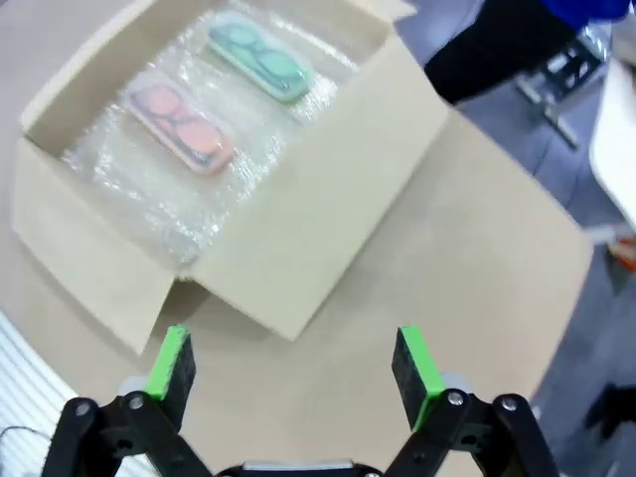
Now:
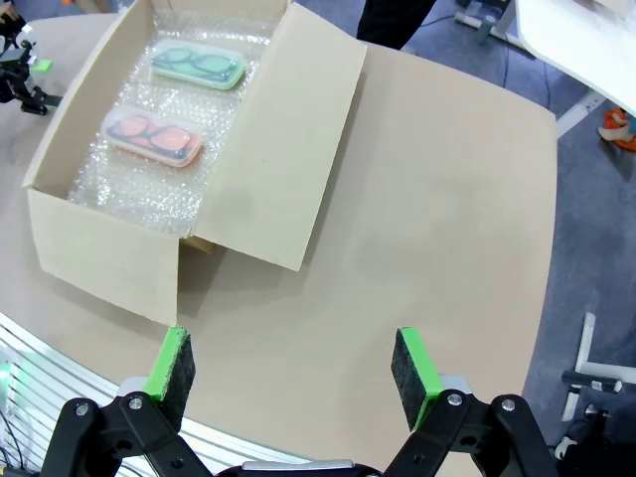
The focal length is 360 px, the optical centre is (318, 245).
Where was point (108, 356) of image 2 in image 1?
[59, 346]
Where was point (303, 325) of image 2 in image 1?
[277, 392]
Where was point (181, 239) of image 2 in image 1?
[176, 279]
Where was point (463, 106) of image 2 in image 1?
[517, 213]
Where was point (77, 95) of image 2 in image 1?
[110, 42]
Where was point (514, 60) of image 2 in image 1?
[555, 148]
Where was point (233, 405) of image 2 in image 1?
hidden
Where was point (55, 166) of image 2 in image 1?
[59, 117]
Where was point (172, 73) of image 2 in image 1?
[227, 54]
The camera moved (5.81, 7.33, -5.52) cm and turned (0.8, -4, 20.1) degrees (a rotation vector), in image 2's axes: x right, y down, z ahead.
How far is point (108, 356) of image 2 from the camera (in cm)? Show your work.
Same point in image 1: (59, 346)
Lens distortion: too large to triangulate
Estimated depth ≈ 42.0 cm
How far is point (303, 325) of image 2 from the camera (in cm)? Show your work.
Same point in image 1: (277, 392)
Lens distortion: too large to triangulate
Estimated depth ≈ 43.0 cm
